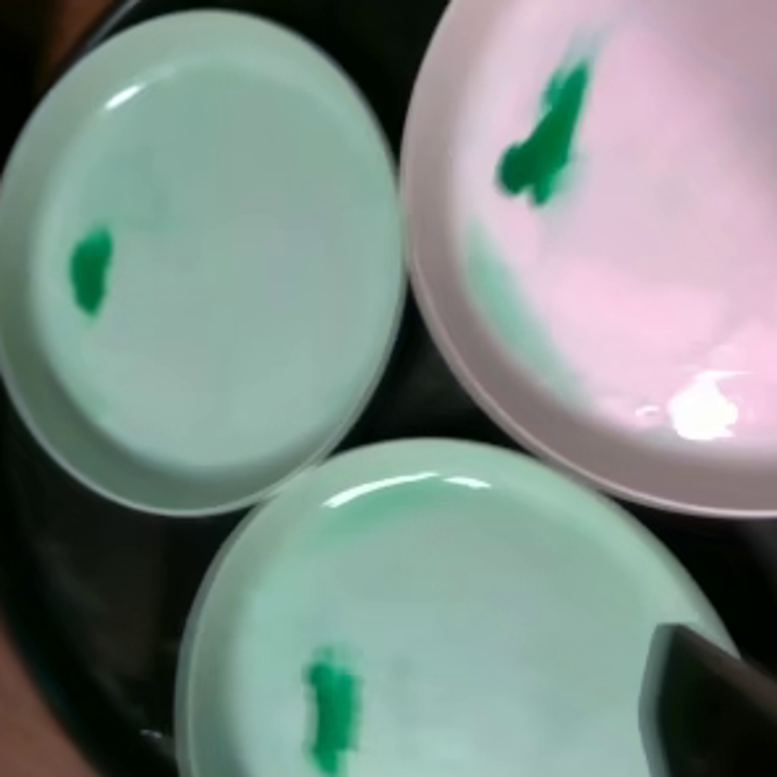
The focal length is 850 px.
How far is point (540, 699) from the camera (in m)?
0.262
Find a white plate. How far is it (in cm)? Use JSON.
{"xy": [775, 312], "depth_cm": 23.0}
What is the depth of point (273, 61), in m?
0.296
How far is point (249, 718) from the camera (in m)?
0.305
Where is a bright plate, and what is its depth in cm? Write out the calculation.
Position in the image: (200, 252)
Edge pixels: (193, 14), (193, 514)
Apparent span = 514 - 14 = 500 px
Physical span ≈ 18.2 cm
Depth = focal length · physical span / apparent span = 850 · 18.2 / 500 = 30.9 cm
